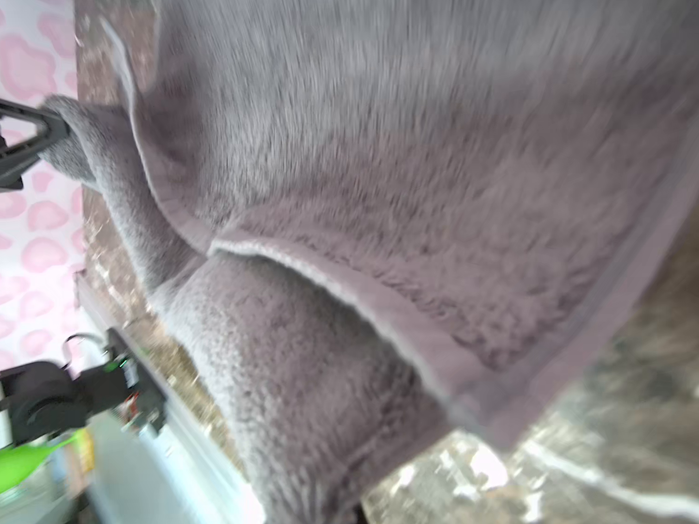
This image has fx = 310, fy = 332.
Measured in 3D, the distance from the blurred towel @ [401, 125] to the surface at [79, 490] is 1115 millimeters.
The camera is separated from the blurred towel @ [401, 125] by 154 millimeters.
The surface at [559, 37] lies at a distance from the surface at [133, 284] of about 510 millimeters.
Seen from the camera, of the surface at [559, 37] and the surface at [79, 490] the further one is the surface at [79, 490].
From the lens, the surface at [123, 376] is about 426 millimeters away.
